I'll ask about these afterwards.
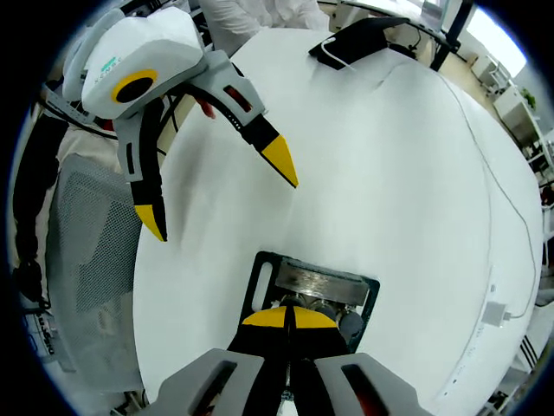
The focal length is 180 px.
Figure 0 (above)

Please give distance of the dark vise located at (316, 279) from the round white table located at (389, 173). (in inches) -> 6.1 inches
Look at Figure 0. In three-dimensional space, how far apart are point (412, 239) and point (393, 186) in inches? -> 2.7 inches
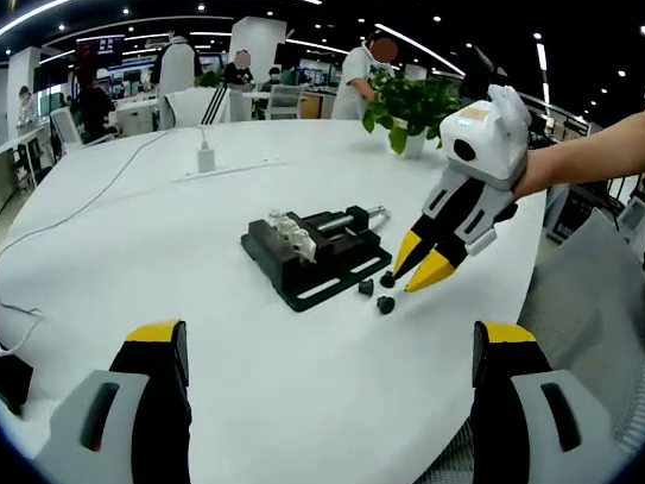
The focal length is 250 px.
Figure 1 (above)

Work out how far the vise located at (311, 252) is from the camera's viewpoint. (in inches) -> 9.9 inches
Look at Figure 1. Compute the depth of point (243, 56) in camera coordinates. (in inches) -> 121.3 inches
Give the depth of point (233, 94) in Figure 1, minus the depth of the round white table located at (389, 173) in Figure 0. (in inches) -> 32.9 inches
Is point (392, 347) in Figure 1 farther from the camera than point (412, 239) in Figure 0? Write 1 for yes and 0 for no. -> 1
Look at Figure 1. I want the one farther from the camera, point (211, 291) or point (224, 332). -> Point (211, 291)
